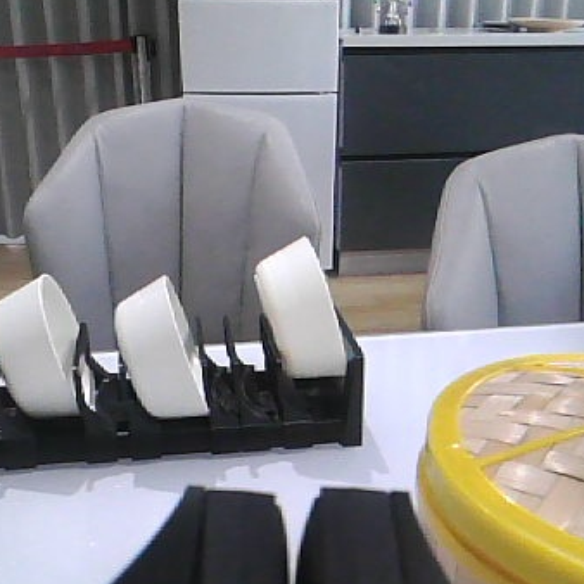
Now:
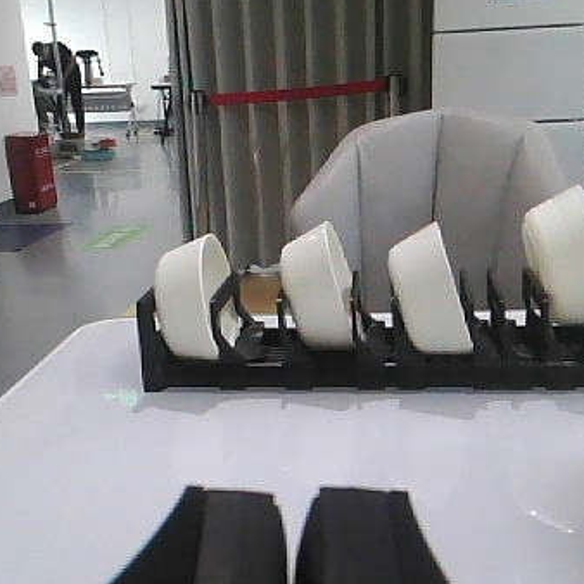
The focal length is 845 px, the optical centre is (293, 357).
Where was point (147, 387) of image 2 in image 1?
out of view
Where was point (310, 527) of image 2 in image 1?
on the gripper
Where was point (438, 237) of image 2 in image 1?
[165, 294]
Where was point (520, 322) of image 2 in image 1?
[259, 366]
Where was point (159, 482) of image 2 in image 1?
out of view
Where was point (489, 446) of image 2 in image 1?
hidden
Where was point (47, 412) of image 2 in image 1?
out of view
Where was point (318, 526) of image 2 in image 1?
on the gripper
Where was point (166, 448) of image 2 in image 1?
out of view
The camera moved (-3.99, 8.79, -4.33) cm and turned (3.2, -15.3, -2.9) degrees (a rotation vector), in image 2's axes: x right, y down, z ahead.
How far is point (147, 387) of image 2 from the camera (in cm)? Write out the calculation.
Same point in image 1: out of view, so can't triangulate
Estimated depth ~ 73.0 cm
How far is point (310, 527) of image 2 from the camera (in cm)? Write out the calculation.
Same point in image 1: it moves with the camera, so can't triangulate
Estimated depth ~ 10.6 cm
